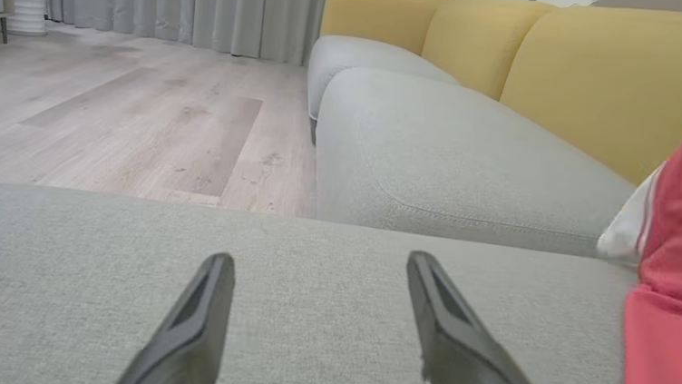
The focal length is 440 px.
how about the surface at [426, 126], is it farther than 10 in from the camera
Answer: yes
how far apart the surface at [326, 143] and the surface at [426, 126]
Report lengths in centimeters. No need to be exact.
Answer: 31 cm
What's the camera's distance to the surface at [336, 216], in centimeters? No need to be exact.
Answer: 77 cm
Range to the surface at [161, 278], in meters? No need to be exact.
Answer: 0.27 m
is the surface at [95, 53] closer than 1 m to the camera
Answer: no
